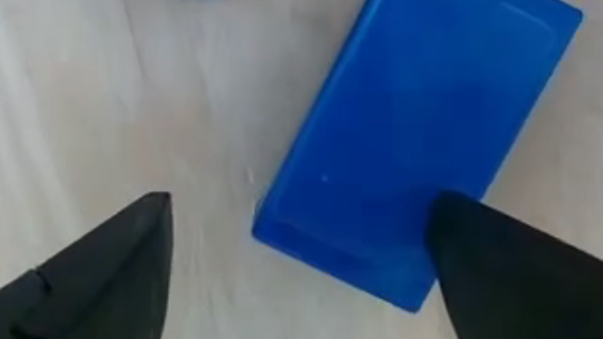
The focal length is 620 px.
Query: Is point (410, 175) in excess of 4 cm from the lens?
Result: Yes.
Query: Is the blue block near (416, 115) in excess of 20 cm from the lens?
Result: No.
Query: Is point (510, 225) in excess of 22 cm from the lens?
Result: No.
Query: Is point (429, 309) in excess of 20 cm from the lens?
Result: No.
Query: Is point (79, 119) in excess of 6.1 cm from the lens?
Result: Yes.
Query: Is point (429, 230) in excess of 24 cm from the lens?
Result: No.
